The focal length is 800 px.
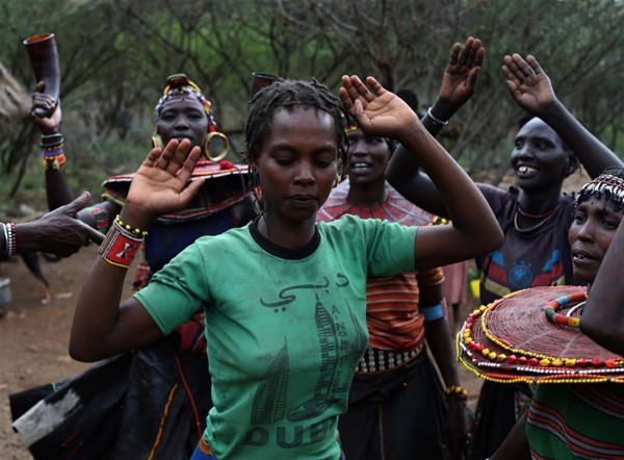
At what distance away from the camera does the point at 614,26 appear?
6.90 m

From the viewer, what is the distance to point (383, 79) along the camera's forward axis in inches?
285

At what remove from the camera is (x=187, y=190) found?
1.98 m

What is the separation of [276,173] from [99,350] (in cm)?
63

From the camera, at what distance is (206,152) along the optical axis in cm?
375

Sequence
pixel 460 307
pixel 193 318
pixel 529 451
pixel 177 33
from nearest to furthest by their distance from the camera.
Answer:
1. pixel 529 451
2. pixel 193 318
3. pixel 460 307
4. pixel 177 33

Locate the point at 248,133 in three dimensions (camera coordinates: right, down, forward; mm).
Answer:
(-180, -270, 2242)

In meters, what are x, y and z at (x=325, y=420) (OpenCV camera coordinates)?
(0.04, 0.52, 2.17)

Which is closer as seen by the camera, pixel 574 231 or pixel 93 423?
pixel 574 231

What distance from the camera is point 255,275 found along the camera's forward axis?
82.6 inches

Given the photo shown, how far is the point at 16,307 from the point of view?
8.41m

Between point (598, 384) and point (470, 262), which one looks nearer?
point (598, 384)

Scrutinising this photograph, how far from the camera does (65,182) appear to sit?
148 inches

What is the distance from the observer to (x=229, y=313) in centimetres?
207

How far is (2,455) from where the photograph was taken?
4980mm

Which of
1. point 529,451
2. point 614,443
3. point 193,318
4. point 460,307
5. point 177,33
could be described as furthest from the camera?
point 177,33

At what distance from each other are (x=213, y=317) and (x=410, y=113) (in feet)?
2.50

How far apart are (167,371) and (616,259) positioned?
2117mm

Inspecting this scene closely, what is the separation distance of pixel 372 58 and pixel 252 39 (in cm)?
294

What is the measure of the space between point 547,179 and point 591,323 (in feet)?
5.69

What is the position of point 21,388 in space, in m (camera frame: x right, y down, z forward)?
(-2.28, 1.24, 6.25)

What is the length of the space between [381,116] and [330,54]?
8.51 metres

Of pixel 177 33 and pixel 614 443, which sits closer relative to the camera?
pixel 614 443
